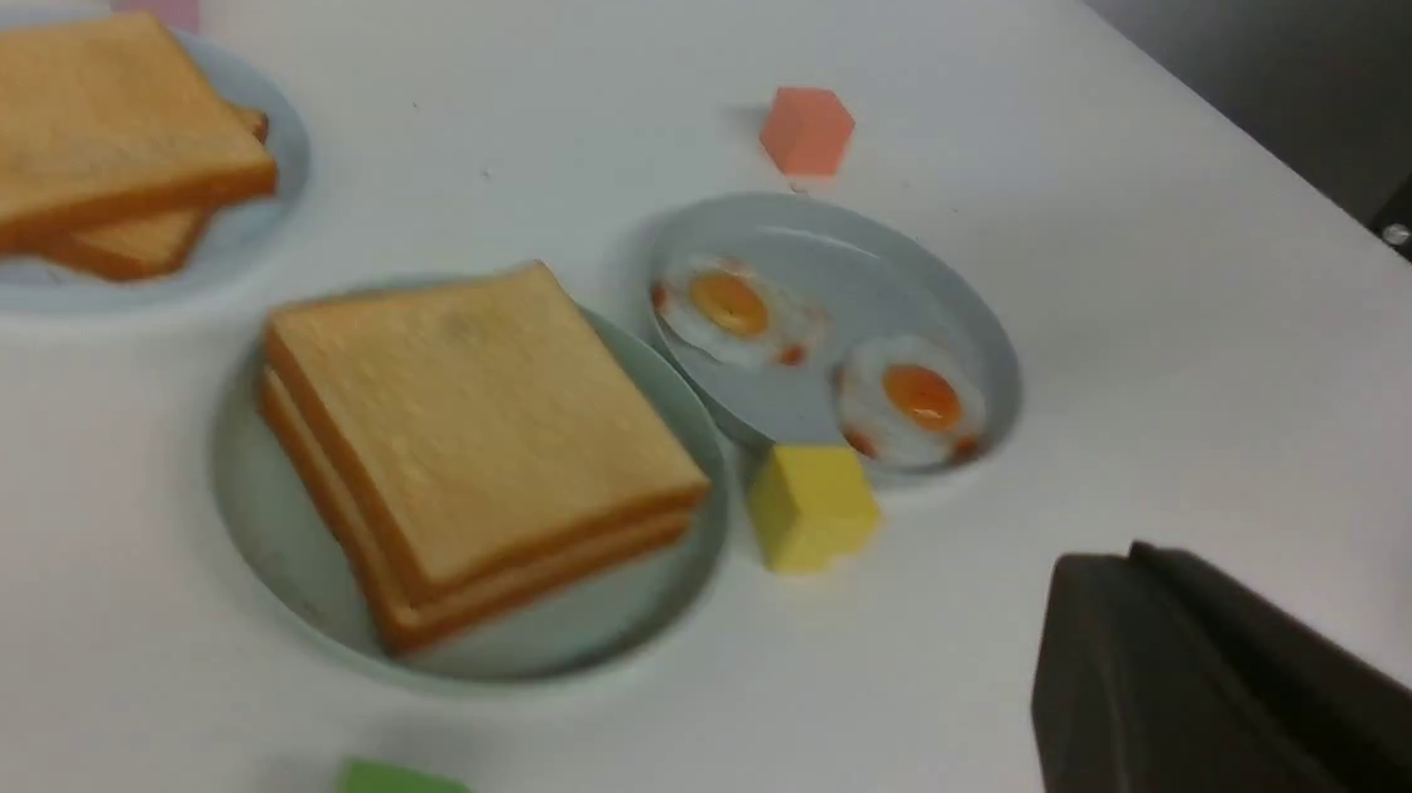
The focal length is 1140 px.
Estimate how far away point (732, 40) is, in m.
0.754
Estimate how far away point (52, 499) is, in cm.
36.0
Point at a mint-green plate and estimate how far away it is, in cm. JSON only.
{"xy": [283, 554], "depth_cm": 36.8}
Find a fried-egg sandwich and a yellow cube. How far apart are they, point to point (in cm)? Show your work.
Fried-egg sandwich: at (473, 441), depth: about 37.5 cm
Yellow cube: at (813, 504), depth: about 41.7 cm
Gap across the image: about 12.0 cm
Depth gap = 41.7 - 37.5 = 4.2 cm
Straight-line distance = sqrt(gap across the image^2 + depth gap^2) = sqrt(12.0^2 + 4.2^2) = 12.7 cm
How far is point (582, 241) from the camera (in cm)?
54.6
